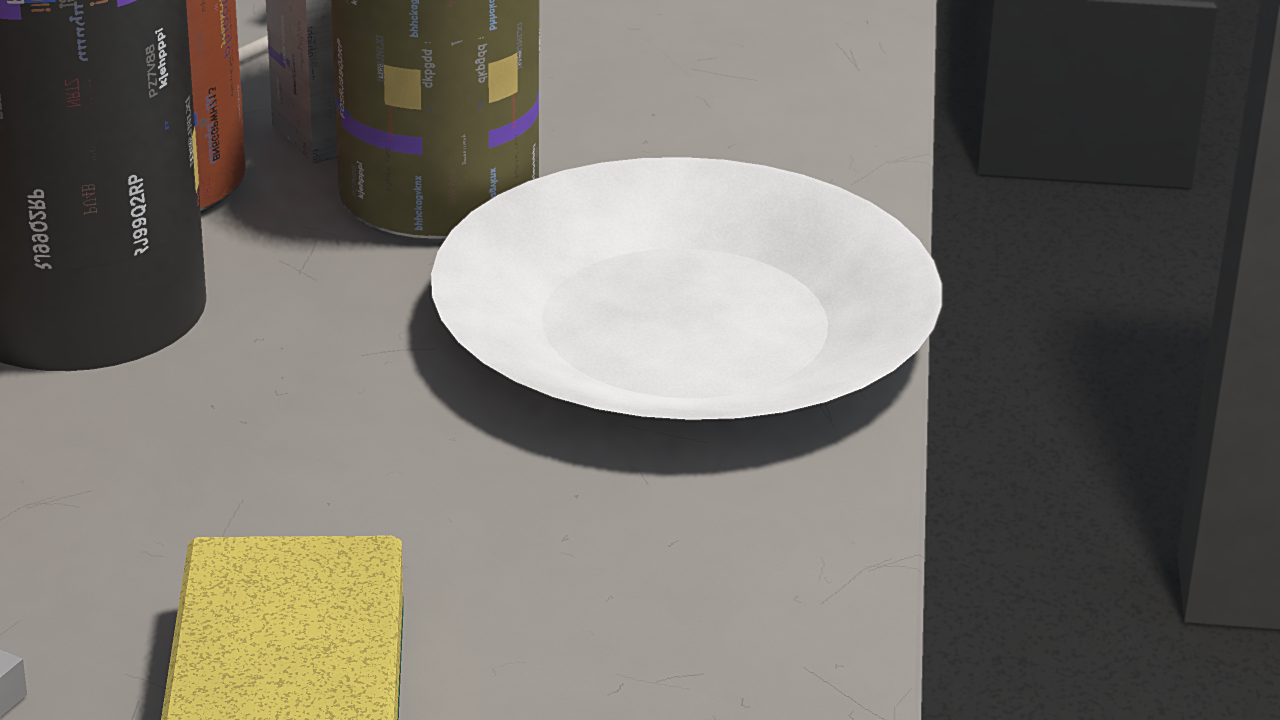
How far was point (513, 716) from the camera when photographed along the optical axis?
81.5 centimetres

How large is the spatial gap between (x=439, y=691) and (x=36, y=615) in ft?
0.411

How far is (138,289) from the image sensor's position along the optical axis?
95.7 cm

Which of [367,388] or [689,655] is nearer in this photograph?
[689,655]

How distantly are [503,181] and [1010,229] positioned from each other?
197.9cm

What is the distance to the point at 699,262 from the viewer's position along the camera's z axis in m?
1.025

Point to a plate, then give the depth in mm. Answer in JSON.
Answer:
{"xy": [686, 288], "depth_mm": 1009}

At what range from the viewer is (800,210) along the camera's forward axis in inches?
40.77

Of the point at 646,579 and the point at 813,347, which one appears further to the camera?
the point at 813,347

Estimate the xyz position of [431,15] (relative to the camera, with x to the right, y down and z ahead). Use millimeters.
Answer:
(-72, -119, 988)

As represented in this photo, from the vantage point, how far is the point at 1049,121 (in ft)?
9.884

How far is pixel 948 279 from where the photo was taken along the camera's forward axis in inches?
113.18

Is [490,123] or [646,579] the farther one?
[490,123]

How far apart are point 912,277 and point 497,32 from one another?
0.550 feet

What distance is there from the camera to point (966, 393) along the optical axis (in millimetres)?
2698

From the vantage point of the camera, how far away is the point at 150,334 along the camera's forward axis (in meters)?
0.969

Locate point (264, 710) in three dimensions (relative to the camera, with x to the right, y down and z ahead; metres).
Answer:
(-0.101, 0.094, 0.774)

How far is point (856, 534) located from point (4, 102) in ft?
0.989
